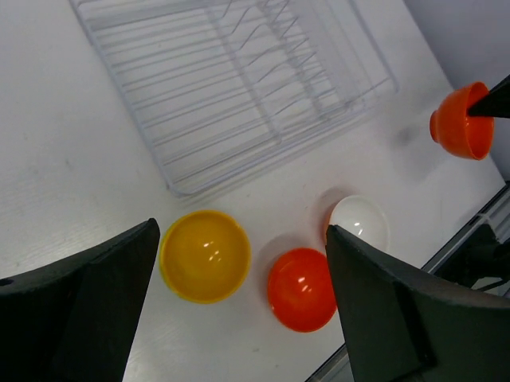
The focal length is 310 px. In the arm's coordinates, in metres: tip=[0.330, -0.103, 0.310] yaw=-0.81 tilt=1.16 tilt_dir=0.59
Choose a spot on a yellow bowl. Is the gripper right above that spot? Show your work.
Yellow bowl: at (204, 252)
Where the gripper would land: (174, 255)
Error right in the image ~ 0.041 m
Error up in the image ~ 0.005 m
Image right, in the arm's axes = (cos(yaw), sin(yaw)) = (cos(-0.81), sin(-0.81)) = (0.689, -0.724)
Image up, in the arm's axes = (-sin(yaw), cos(yaw)) = (0.724, 0.689)
Move = error right * image right + error up * image up = 0.041 * (0.689, -0.724) + 0.005 * (0.724, 0.689) = (0.032, -0.026) m
Goal = tip + move = (0.330, -0.103) + (0.032, -0.026) = (0.362, -0.129) m
Length of the move = sqrt(0.032**2 + (-0.026)**2) = 0.041 m
Lined up (within 0.02 m)? 0.041 >= 0.02, so no
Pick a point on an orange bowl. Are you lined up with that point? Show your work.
Orange bowl: at (300, 288)
Where the gripper would land: (174, 255)
Error right in the image ~ 0.188 m
Error up in the image ~ -0.042 m
Image right, in the arm's axes = (cos(yaw), sin(yaw)) = (cos(-0.81), sin(-0.81)) = (0.689, -0.724)
Image up, in the arm's axes = (-sin(yaw), cos(yaw)) = (0.724, 0.689)
Move = error right * image right + error up * image up = 0.188 * (0.689, -0.724) + (-0.042) * (0.724, 0.689) = (0.099, -0.165) m
Goal = tip + move = (0.330, -0.103) + (0.099, -0.165) = (0.429, -0.268) m
Length of the move = sqrt(0.099**2 + (-0.165)**2) = 0.192 m
Lined up (within 0.02 m)? 0.192 >= 0.02, so no
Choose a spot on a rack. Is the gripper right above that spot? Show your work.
Rack: at (233, 87)
Where the gripper would land: (174, 255)
Error right in the image ~ 0.079 m
Error up in the image ~ 0.276 m
Image right, in the arm's axes = (cos(yaw), sin(yaw)) = (cos(-0.81), sin(-0.81)) = (0.689, -0.724)
Image up, in the arm's axes = (-sin(yaw), cos(yaw)) = (0.724, 0.689)
Move = error right * image right + error up * image up = 0.079 * (0.689, -0.724) + 0.276 * (0.724, 0.689) = (0.254, 0.133) m
Goal = tip + move = (0.330, -0.103) + (0.254, 0.133) = (0.584, 0.030) m
Length of the move = sqrt(0.254**2 + 0.133**2) = 0.287 m
Lined up (within 0.02 m)? 0.287 >= 0.02, so no
